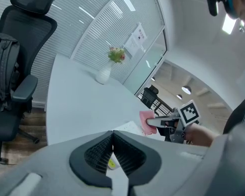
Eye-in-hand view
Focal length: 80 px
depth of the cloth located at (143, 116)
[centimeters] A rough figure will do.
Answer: Maybe 32 centimeters.
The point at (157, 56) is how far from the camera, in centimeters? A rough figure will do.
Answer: Somewhere near 192 centimeters.
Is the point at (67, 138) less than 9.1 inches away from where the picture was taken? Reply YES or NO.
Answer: YES
